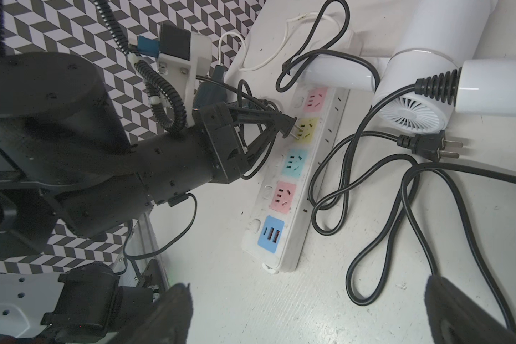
Question: Along the gripper's pointing direction, would the plug seen at [426, 144] lie beyond a 6.6 centimeters advance? (yes/no)
Answer: Yes

Question: Q: lateral offset of the plug seen at [426, 144] from the end effector's fingertips. No need to be exact.
Answer: 12 centimeters right

